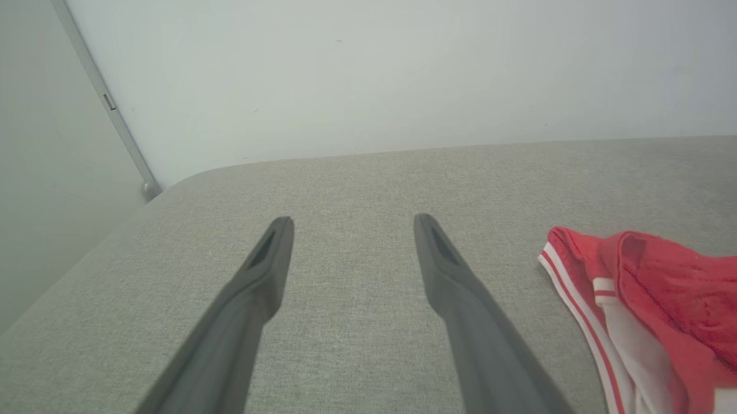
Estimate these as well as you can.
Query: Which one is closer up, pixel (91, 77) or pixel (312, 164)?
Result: pixel (312, 164)
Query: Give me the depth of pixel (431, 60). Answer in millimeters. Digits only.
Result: 583
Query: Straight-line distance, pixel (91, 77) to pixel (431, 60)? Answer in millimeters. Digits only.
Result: 732
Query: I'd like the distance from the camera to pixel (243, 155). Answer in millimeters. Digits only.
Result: 744
